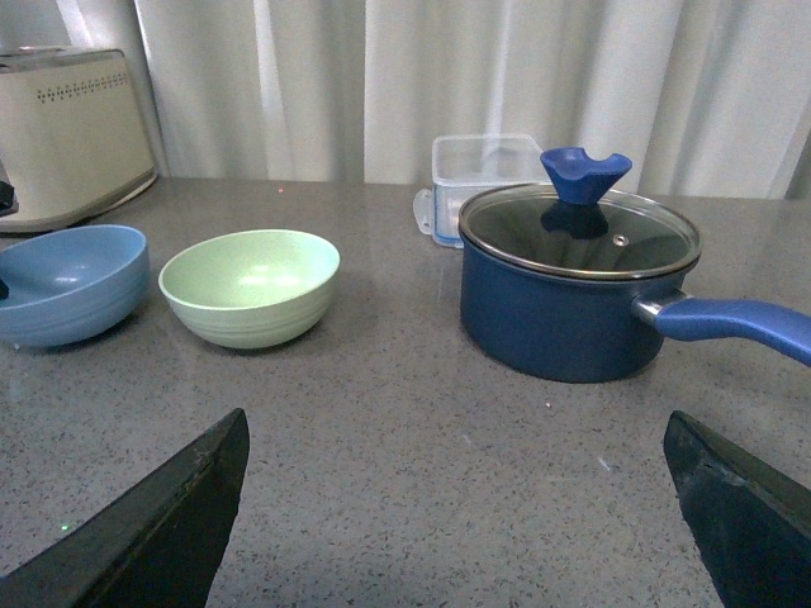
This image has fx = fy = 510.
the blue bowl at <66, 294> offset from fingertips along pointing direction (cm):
22.4
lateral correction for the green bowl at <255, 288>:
left
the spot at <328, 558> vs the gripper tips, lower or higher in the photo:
lower
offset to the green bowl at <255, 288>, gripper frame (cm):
14.1 left, 13.5 down, 31.5 forward
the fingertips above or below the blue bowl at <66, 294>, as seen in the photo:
below
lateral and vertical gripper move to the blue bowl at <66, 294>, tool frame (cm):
24.0 left, 9.2 down
